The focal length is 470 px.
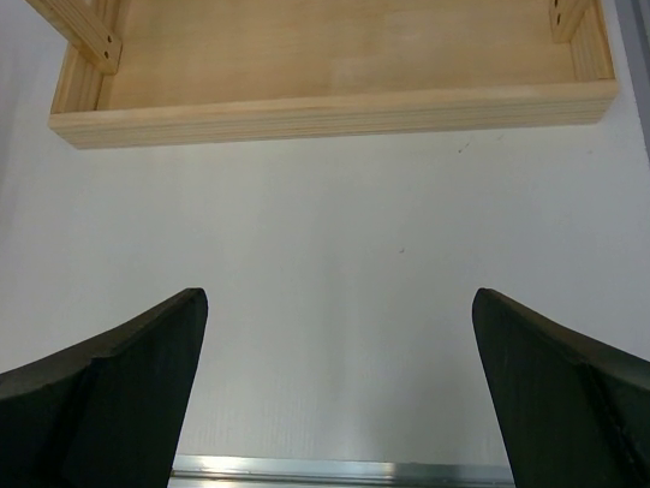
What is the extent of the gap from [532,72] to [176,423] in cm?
49.5

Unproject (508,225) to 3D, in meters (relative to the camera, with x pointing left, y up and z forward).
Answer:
(-0.176, 0.018, 0.443)

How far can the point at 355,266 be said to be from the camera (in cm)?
45.5

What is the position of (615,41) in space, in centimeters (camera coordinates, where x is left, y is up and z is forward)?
(-31.4, 21.8, 48.7)

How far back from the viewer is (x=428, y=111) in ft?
1.487

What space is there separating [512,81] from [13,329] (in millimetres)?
579

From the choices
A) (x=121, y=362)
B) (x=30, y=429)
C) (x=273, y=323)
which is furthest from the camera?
(x=273, y=323)

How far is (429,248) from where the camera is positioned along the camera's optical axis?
44.9 cm

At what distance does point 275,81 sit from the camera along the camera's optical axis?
0.531 m

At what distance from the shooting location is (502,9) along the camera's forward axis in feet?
1.678

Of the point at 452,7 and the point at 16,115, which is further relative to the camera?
the point at 16,115

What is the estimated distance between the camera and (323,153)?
49.9 cm

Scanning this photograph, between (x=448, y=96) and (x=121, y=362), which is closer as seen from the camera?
(x=121, y=362)

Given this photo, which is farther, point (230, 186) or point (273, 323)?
point (230, 186)

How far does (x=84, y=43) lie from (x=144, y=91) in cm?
7.6

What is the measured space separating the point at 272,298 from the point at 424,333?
14.8 cm

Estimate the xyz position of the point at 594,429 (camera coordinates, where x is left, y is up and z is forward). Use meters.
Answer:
(-0.046, -0.032, 0.078)

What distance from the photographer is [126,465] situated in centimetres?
9.8

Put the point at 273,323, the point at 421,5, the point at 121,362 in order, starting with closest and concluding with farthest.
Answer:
the point at 121,362
the point at 273,323
the point at 421,5

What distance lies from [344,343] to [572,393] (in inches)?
14.01

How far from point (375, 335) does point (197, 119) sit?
0.921ft

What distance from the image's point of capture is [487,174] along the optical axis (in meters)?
0.462

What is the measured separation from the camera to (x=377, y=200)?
472mm
